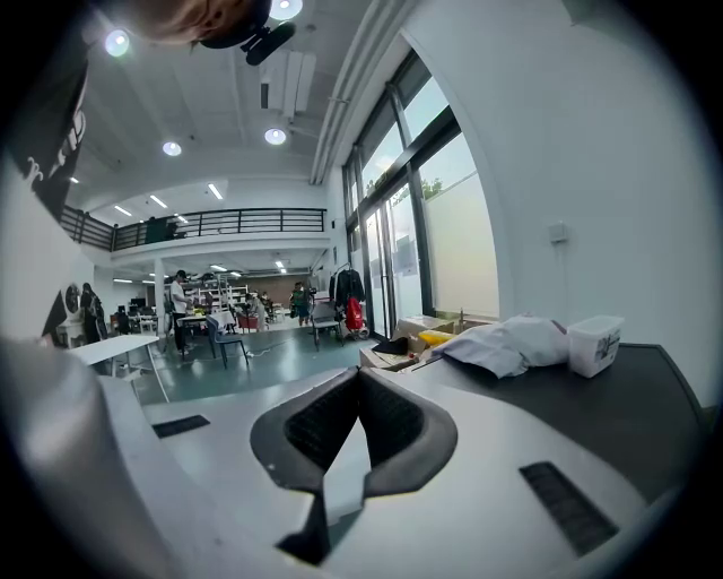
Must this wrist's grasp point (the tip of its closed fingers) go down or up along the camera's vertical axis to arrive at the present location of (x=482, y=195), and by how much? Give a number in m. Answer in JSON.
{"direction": "up", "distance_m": 0.801}

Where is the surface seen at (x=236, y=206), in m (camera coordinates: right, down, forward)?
(-3.815, -2.412, 4.358)

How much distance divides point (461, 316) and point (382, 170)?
2649 millimetres

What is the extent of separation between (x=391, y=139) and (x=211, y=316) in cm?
444.7

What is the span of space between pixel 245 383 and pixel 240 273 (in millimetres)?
5645

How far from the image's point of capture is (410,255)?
2.124m

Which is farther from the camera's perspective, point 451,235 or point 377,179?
point 377,179

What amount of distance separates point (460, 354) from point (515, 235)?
0.848 meters

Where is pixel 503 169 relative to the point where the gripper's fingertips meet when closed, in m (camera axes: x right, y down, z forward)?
(0.855, -0.733, 0.606)

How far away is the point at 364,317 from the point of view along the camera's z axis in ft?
11.433

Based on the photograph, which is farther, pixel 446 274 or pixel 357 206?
pixel 357 206

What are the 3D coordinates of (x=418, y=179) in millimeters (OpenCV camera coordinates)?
(728, -1297, 1858)

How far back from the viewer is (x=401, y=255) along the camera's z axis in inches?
90.56

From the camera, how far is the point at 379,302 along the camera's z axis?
10.087 ft

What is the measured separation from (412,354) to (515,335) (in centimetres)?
85.2

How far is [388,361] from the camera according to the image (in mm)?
1216

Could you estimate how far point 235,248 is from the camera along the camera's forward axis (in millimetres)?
4151

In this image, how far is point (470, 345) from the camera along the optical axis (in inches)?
13.96

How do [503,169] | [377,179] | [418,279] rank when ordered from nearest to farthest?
[503,169]
[418,279]
[377,179]

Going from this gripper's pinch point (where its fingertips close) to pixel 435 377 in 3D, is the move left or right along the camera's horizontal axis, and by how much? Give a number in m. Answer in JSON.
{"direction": "right", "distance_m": 0.172}

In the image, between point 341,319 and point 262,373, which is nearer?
point 262,373

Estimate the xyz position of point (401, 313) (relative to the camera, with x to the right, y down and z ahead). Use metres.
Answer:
(0.611, 0.433, 2.427)

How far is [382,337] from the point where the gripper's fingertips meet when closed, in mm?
3031

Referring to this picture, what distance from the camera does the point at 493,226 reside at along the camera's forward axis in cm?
85.2

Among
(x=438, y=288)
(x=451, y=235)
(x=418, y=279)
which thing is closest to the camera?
(x=451, y=235)

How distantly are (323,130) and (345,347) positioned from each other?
481.5 cm

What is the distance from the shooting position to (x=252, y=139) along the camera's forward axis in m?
3.876
